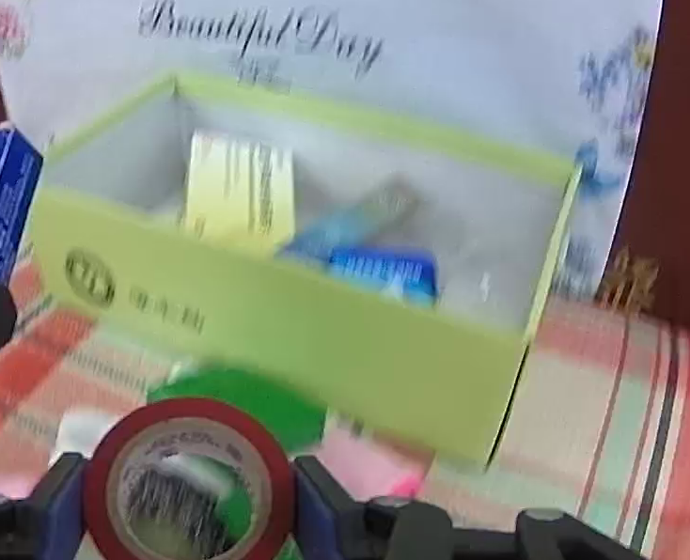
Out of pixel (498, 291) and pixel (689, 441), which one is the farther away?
pixel (498, 291)
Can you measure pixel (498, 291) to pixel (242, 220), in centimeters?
about 15.7 cm
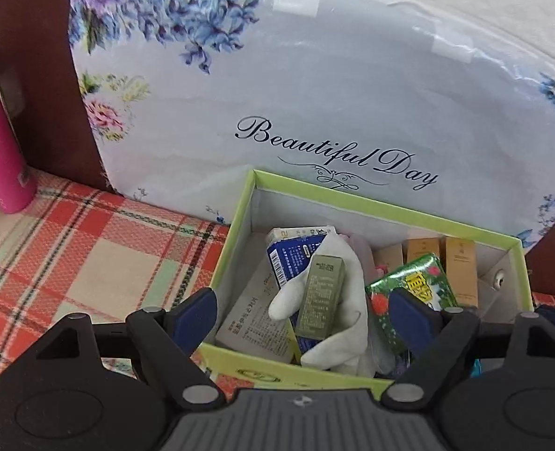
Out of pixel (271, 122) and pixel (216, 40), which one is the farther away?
pixel (271, 122)
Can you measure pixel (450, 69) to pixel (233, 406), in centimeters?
about 22.5 cm
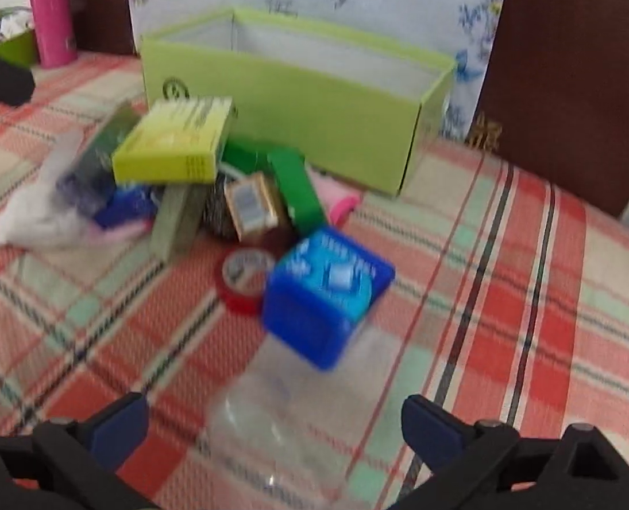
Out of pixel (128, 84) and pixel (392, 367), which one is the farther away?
pixel (128, 84)
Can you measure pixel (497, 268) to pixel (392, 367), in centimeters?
about 13.7 cm
